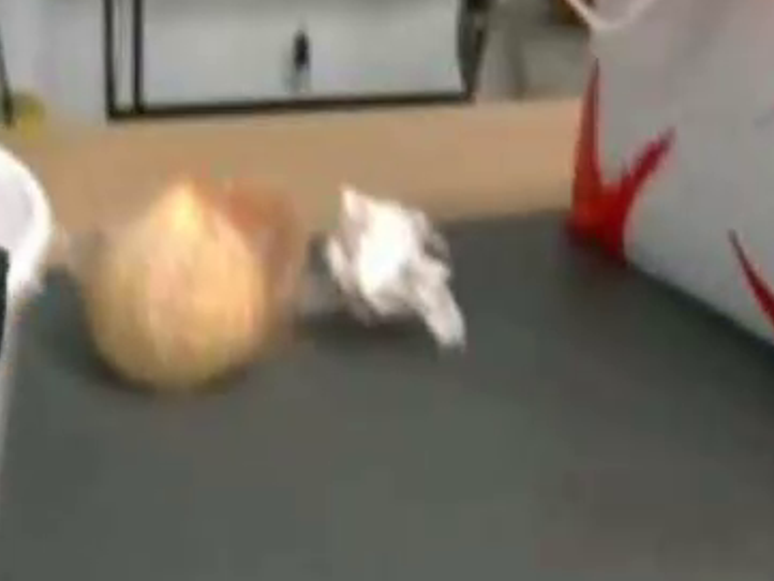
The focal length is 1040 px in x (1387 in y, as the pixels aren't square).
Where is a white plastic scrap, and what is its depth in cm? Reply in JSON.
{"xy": [382, 254], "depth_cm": 45.7}
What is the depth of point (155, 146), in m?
0.711
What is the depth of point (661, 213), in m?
0.531
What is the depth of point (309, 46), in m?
3.271
